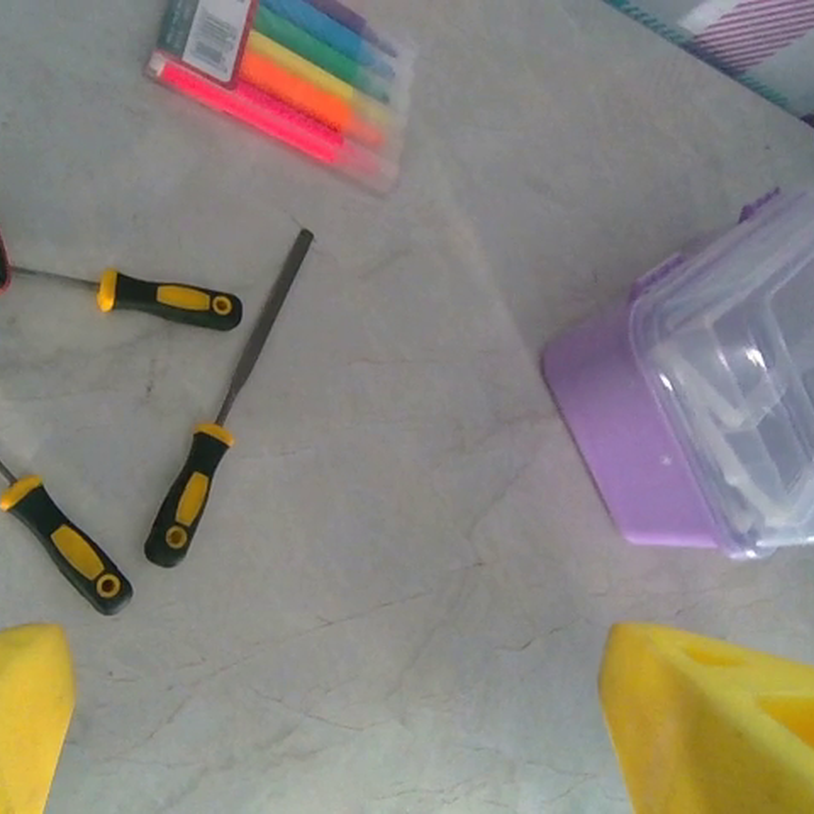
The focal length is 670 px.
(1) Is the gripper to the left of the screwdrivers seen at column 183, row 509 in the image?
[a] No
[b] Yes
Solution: [a]
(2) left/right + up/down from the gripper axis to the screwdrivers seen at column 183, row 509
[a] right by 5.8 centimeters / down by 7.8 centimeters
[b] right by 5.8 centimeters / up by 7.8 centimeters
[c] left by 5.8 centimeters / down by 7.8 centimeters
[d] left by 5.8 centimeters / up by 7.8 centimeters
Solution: [c]
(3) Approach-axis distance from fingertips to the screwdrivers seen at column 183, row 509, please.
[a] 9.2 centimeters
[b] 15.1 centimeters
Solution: [b]
